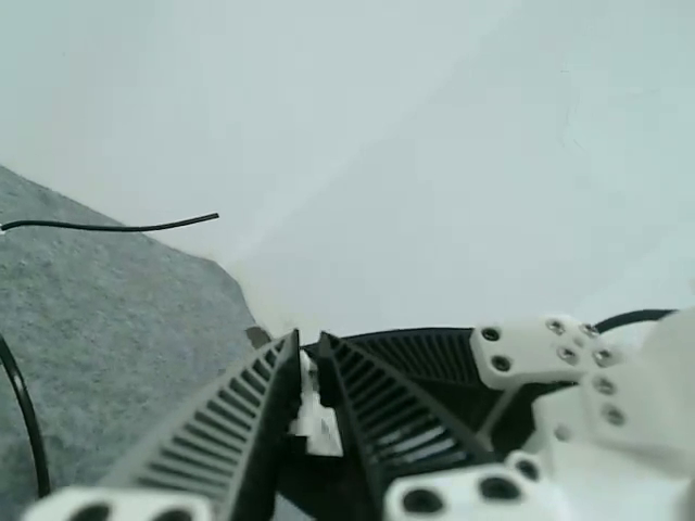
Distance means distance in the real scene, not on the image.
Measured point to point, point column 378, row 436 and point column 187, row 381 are 28.3 cm apart.
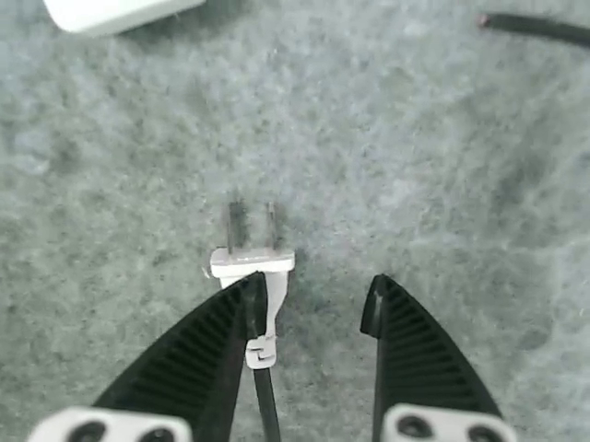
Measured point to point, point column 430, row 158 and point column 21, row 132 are 12.1 cm apart.
